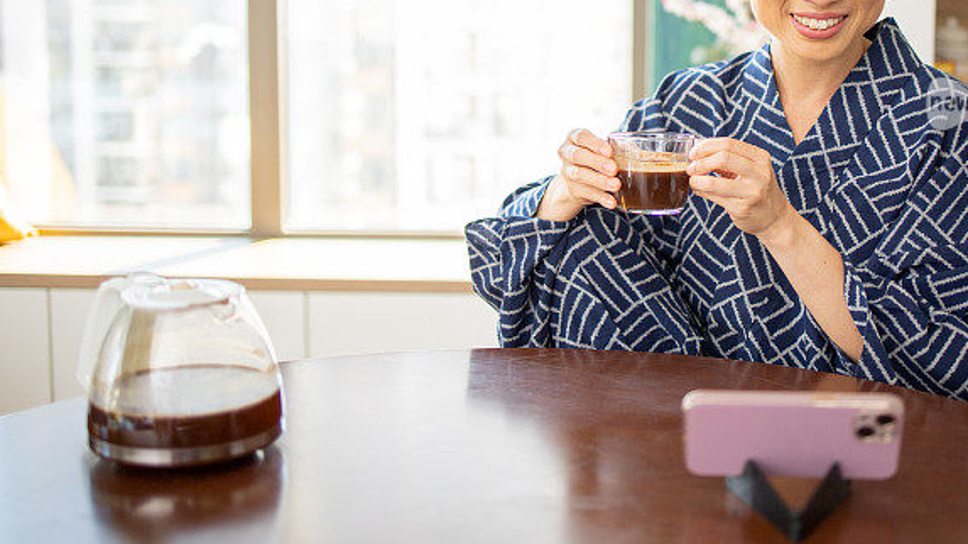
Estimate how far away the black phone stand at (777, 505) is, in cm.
84.8
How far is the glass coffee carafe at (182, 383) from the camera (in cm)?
93.9
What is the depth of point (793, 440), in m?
0.855
